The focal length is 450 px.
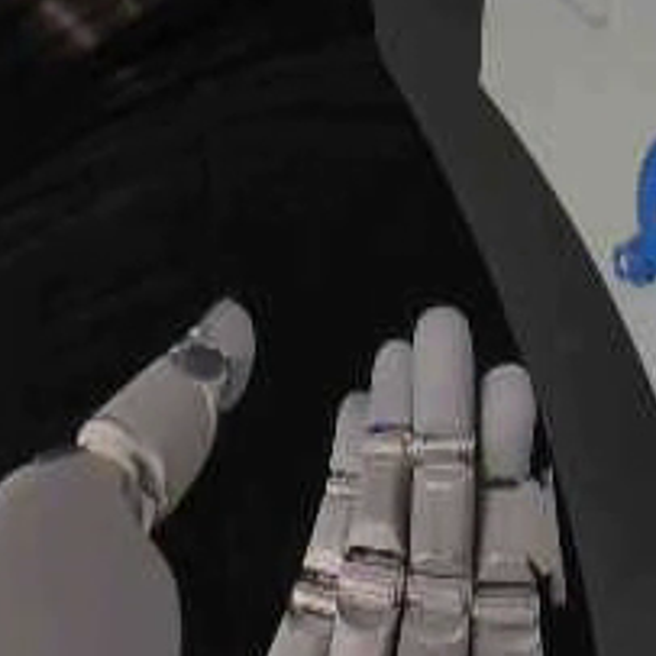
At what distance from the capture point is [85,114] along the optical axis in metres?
1.30

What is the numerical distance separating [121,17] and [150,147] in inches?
13.75

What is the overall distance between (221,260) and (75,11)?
0.78 meters

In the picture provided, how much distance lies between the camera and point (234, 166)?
1094 mm

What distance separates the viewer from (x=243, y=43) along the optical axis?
127.3cm

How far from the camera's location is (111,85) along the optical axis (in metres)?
1.29

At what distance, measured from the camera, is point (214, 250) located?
99.1cm

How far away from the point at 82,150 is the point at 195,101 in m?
0.39

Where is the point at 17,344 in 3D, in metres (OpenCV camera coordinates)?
(-0.832, -0.008, 1.014)

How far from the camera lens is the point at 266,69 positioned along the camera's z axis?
121.9cm

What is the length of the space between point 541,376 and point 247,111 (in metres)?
1.02

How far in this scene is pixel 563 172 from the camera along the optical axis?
0.902 feet

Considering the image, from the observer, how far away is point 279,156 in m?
1.07

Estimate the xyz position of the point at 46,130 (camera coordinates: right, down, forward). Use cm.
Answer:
(-89.9, -59.7, 128.5)

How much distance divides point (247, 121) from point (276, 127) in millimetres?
90

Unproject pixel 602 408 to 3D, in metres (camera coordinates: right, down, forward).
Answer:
(0.192, 0.032, 0.281)

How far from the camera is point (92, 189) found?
1.18m
